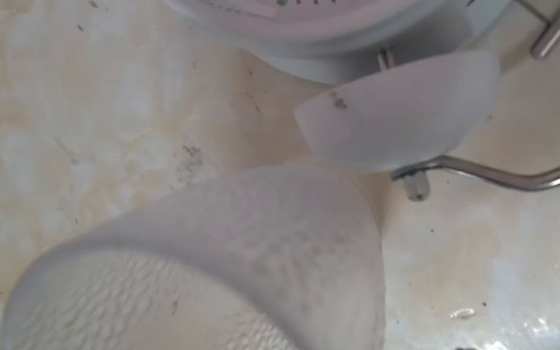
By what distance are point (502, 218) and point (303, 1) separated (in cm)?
8.9

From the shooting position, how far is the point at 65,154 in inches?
7.60

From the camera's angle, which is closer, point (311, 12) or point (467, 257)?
point (311, 12)

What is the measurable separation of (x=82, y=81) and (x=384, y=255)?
5.49 inches

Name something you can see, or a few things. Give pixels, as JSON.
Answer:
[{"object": "frosted glass", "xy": [190, 306]}]

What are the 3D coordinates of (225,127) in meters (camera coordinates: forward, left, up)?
(0.156, 0.019, 0.017)

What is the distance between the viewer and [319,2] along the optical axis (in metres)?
0.08

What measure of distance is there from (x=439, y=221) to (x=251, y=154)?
0.07 metres

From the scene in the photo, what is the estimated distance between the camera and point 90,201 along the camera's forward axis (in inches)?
7.59

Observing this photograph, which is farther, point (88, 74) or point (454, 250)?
point (88, 74)

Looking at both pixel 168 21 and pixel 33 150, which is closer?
pixel 168 21

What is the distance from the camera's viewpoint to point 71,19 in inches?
6.93

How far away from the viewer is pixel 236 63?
0.15 m

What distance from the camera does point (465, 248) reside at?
125 millimetres

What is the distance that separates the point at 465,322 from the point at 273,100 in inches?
3.96

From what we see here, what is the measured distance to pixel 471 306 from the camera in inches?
5.05

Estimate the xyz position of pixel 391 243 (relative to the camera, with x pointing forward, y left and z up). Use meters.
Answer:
(0.136, -0.040, -0.023)

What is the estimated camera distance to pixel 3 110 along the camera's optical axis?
20.3 centimetres
